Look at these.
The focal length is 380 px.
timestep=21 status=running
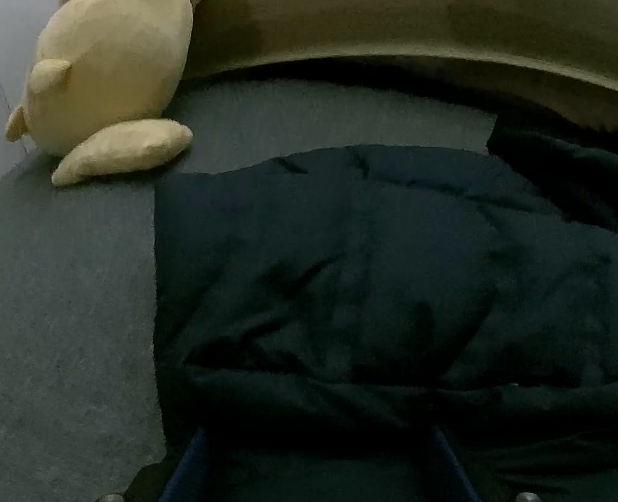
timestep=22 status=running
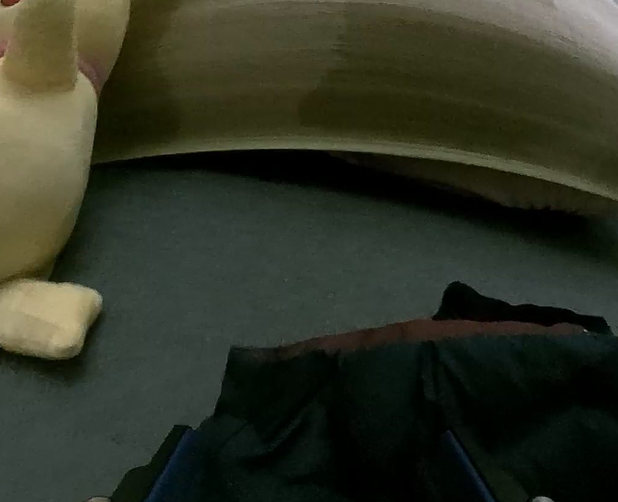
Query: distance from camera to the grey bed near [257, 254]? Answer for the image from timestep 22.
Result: approximately 11.8 in
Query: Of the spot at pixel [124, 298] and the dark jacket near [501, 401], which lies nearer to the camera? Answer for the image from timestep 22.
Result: the dark jacket near [501, 401]
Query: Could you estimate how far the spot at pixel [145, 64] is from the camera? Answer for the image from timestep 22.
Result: approximately 11.9 in
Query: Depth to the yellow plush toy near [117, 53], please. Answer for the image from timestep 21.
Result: approximately 9.4 in
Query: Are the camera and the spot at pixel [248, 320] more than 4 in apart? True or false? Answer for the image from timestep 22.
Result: true
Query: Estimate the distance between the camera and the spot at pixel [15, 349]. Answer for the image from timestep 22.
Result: approximately 6.8 in
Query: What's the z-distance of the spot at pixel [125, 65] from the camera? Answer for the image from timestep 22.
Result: approximately 11.8 in
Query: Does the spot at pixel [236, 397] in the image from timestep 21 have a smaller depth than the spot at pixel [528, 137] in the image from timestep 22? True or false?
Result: true
